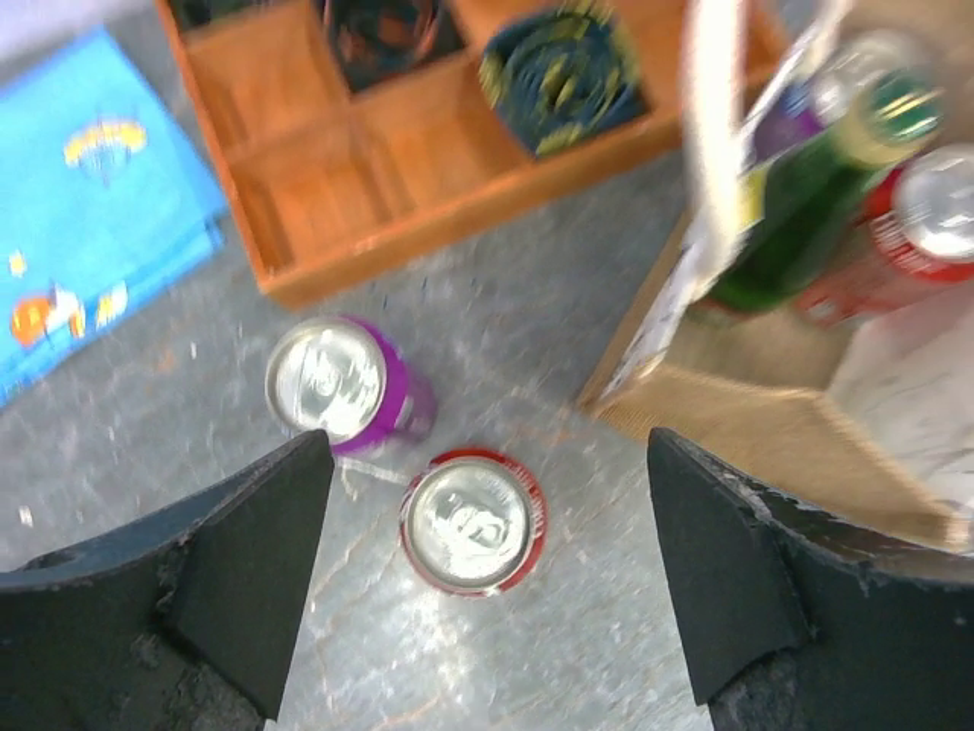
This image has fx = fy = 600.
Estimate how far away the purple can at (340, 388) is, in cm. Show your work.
Actual size: about 6.5 cm
Edge pixels: (288, 332), (387, 437)
Size in pixels = sqrt((387 - 288)^2 + (437 - 332)^2) = 144 px
Distance from the camera = focal length * actual size / size in pixels = 600 * 6.5 / 144 = 27.1 cm
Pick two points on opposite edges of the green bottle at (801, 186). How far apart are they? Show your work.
Actual size: about 4.3 cm
Edge pixels: (771, 161), (848, 225)
Size in pixels = sqrt((848 - 771)^2 + (225 - 161)^2) = 100 px
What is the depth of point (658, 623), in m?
0.34
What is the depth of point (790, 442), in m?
0.25
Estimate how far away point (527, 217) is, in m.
0.39
